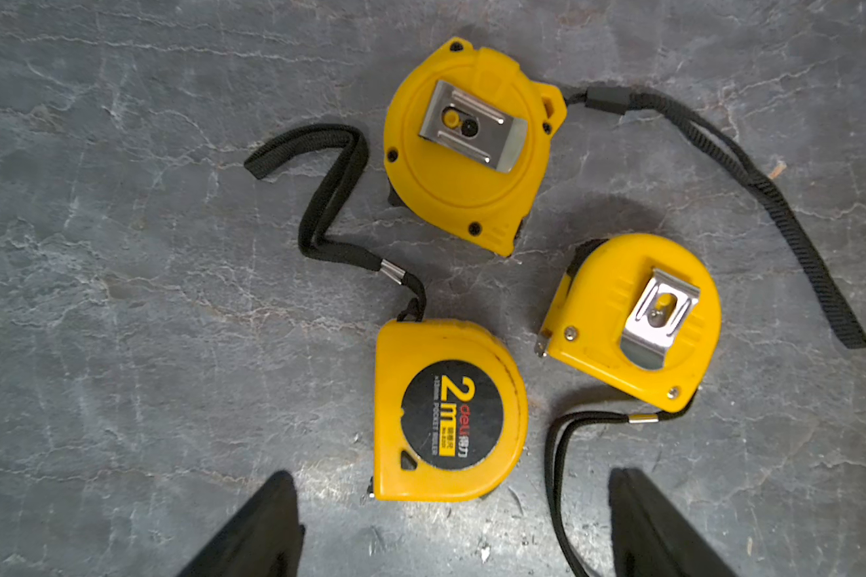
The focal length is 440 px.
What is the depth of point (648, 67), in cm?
18.0
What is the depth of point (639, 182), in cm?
18.0
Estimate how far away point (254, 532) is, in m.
0.08
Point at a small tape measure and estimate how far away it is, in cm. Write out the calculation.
Position in the image: (633, 323)
Edges: (608, 383), (670, 241)
Apparent size = sqrt((670 - 608)**2 + (383 - 241)**2) = 155 px
Actual size ~ 5.3 cm
Depth = focal length * actual size / apparent size = 440 * 5.3 / 155 = 15.0 cm
